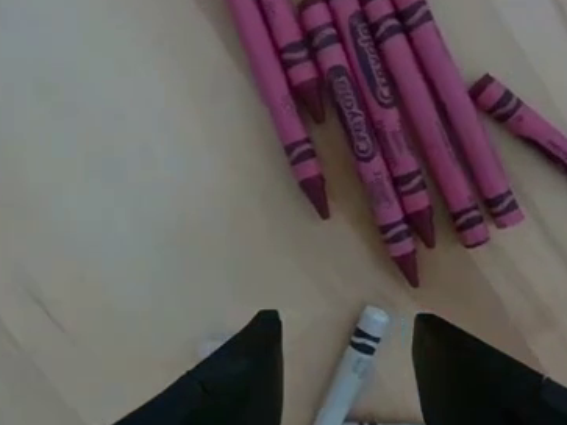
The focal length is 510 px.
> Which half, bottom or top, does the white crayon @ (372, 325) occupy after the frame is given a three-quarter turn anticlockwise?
Bottom
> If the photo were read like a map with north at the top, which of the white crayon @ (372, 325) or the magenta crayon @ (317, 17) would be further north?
The magenta crayon
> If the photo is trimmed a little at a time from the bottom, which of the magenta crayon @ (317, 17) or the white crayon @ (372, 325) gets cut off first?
The white crayon
